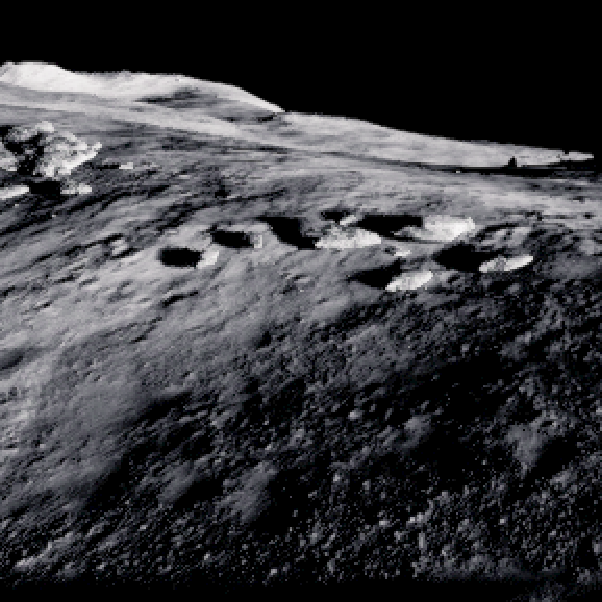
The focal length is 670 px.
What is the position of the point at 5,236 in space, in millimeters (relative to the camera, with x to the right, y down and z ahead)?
(-6956, -1520, 14873)

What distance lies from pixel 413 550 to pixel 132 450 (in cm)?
382

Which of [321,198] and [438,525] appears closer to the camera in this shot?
[438,525]

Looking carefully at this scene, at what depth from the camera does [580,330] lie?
1122 cm

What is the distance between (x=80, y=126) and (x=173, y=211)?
12.6 meters

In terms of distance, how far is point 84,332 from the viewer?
11716 millimetres

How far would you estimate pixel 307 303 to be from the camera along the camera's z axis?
12457 mm

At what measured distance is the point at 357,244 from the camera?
1443cm

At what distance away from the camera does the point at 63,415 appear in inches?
373

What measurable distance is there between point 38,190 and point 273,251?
7.69 metres

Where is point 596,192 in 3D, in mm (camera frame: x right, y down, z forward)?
(12785, -4776, 31293)

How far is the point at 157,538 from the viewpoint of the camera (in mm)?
7296

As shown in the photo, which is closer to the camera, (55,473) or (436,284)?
(55,473)

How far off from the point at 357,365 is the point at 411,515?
328cm

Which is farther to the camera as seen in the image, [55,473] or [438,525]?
[55,473]

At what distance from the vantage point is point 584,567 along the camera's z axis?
6.84 metres

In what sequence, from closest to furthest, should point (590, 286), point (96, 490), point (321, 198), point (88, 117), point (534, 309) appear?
1. point (96, 490)
2. point (534, 309)
3. point (590, 286)
4. point (321, 198)
5. point (88, 117)

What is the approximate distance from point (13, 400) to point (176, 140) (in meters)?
16.9

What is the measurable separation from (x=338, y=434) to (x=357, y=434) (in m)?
0.24

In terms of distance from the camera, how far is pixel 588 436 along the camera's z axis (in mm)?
8718

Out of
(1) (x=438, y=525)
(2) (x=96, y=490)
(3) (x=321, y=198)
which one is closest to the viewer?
(1) (x=438, y=525)

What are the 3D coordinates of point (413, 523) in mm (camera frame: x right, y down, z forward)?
(1173, 2407, 7415)

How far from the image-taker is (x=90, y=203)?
54.5 ft
